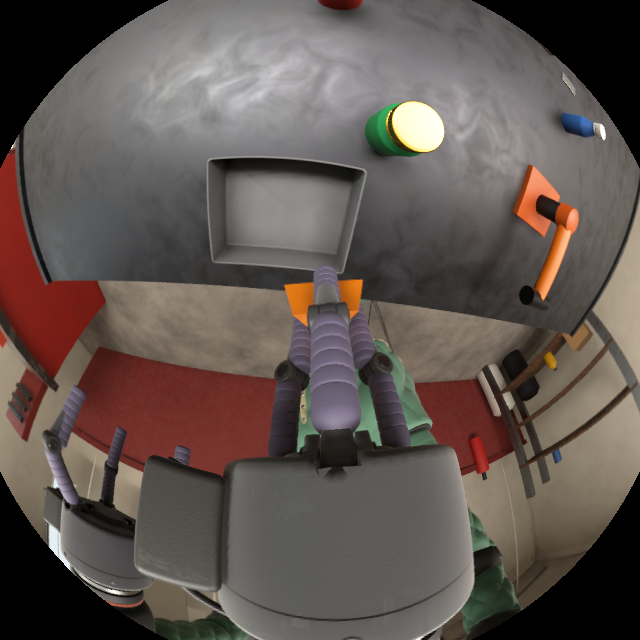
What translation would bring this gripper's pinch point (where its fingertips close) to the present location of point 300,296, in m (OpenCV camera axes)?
(-0.017, -0.008, -0.007)

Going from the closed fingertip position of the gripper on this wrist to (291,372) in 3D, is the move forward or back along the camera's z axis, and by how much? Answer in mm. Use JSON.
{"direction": "back", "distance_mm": 26}

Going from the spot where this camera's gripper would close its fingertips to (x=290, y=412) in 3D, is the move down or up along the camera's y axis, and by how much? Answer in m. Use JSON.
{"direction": "down", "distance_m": 0.050}

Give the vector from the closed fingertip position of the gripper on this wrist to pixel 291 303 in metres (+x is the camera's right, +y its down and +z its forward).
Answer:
(-0.022, -0.004, -0.011)

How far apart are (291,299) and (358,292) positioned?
0.131ft

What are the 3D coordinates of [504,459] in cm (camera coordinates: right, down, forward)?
(299.2, 226.2, 198.4)

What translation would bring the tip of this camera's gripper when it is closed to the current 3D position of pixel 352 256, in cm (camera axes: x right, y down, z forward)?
(4.6, -9.5, 19.3)

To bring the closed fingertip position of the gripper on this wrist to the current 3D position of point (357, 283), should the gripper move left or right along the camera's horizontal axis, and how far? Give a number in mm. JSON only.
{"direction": "right", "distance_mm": 18}

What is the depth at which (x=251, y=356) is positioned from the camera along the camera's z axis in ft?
6.086

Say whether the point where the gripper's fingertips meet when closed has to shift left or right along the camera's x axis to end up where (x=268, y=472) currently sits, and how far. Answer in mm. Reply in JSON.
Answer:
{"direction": "left", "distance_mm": 16}

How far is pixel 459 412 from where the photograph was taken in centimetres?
203.4

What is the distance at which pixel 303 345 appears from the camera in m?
0.119

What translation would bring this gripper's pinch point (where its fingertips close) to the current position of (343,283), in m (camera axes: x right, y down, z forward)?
(0.009, -0.017, -0.002)

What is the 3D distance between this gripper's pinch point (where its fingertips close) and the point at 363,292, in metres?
0.256

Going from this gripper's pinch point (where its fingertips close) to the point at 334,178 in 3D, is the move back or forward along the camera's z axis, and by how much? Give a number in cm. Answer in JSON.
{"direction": "forward", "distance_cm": 10.6}

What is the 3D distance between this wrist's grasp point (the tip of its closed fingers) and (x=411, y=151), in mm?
178

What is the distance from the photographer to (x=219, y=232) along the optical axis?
256mm

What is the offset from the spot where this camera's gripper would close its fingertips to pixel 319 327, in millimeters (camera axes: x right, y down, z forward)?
(-5, 8, -60)

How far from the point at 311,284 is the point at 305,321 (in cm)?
2.6
